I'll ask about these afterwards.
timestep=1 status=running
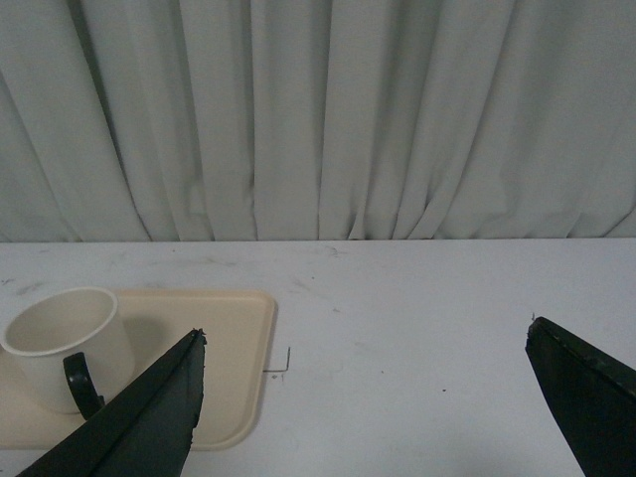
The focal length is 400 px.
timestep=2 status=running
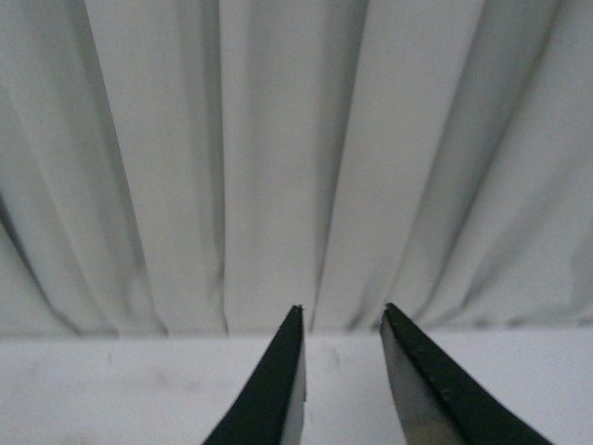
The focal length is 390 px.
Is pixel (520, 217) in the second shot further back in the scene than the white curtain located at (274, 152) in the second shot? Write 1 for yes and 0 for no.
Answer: 1
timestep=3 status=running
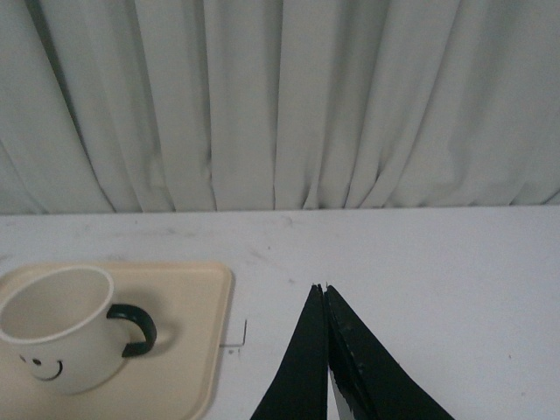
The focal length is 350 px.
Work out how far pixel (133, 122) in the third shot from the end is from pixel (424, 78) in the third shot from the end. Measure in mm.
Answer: About 386mm
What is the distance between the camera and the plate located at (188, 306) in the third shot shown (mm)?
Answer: About 423mm
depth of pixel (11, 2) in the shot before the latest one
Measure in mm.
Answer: About 235mm
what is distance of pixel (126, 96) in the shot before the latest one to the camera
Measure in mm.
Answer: About 261mm
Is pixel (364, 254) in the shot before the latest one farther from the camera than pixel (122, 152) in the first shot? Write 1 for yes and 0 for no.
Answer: 0
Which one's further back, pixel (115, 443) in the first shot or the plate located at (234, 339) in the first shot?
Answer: The plate located at (234, 339) in the first shot
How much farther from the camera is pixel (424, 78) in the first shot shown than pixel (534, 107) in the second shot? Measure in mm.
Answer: 215mm
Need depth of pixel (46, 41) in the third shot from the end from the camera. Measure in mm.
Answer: About 459mm
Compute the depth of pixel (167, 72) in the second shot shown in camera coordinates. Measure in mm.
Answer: About 254mm
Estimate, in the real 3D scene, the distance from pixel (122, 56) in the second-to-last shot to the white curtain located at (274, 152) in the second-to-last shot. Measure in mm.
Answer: About 117mm
